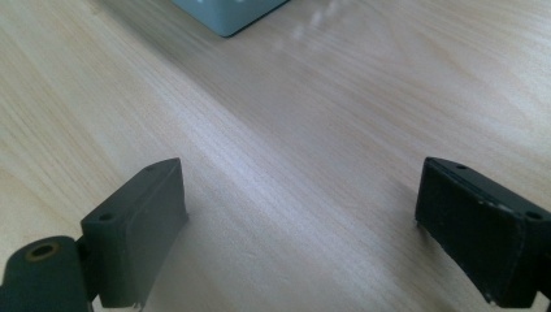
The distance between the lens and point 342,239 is 4 in.
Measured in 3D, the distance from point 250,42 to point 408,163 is 4 in.
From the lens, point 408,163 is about 4 in away.
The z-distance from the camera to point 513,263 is 2 in.
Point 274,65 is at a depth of 5 in.
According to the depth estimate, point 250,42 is 6 in from the camera.
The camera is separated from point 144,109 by 5 in.
